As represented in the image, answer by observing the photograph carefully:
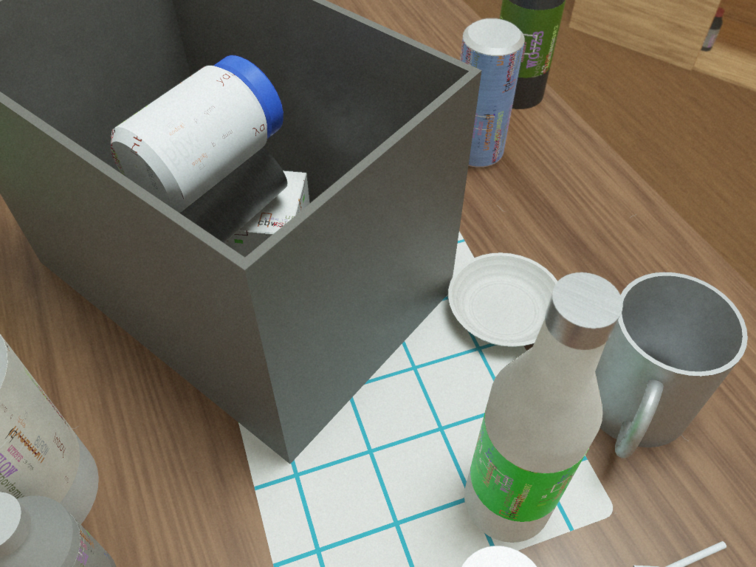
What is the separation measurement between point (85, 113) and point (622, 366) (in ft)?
1.496

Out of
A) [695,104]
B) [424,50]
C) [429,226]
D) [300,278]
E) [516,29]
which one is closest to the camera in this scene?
[300,278]

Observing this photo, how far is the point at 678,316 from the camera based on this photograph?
504 millimetres

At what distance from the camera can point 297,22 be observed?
1.622ft

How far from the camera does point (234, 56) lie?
1.475ft

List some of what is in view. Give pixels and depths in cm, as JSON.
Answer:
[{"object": "bottle", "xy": [543, 413], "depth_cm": 34.4}, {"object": "bowl", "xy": [501, 297], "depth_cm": 58.6}]

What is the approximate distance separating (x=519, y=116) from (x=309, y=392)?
1.385ft

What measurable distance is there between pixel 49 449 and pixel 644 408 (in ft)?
1.187

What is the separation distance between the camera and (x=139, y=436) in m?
0.512

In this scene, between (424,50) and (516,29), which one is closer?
(424,50)

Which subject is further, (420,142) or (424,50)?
(424,50)

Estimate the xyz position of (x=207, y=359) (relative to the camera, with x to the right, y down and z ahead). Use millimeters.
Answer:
(-113, 51, 465)

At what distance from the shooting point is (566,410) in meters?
0.340

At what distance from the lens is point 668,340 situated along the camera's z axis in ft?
1.727

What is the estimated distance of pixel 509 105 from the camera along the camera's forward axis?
0.640 metres

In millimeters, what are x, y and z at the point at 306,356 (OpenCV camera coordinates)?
(-44, 45, 429)

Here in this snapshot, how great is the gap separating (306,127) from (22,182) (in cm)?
21.4

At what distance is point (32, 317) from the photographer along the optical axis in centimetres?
57.7
